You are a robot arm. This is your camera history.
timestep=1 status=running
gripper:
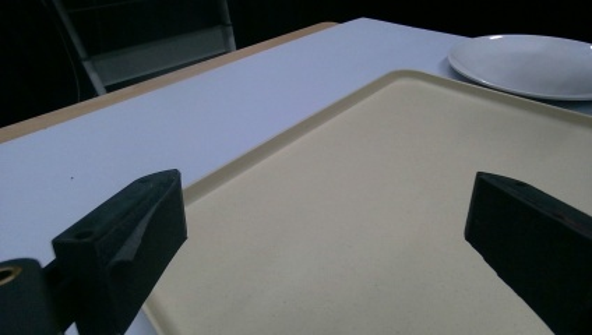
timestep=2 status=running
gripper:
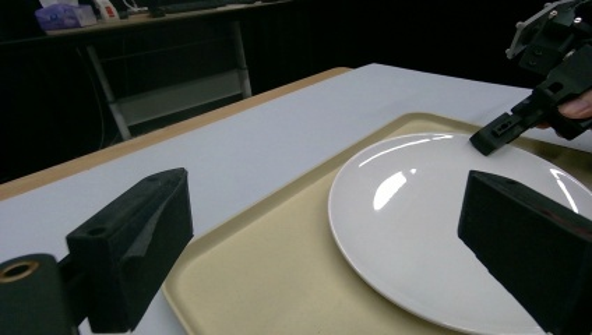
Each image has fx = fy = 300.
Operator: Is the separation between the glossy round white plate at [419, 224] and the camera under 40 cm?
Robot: yes
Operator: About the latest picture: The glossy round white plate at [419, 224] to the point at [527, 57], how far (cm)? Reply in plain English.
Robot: I get 21 cm.
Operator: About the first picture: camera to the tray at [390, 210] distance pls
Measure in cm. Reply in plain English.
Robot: Close to 23 cm.
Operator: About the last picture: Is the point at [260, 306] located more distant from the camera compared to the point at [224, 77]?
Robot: no
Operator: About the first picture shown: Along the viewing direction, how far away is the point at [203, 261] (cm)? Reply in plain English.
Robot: About 20 cm.
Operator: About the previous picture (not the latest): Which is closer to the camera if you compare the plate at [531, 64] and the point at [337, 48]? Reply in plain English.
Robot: The plate at [531, 64] is in front.
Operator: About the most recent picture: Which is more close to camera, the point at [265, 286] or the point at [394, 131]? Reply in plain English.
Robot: The point at [265, 286], by the look of it.
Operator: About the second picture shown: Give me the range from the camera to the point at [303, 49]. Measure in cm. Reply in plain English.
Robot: Around 167 cm.
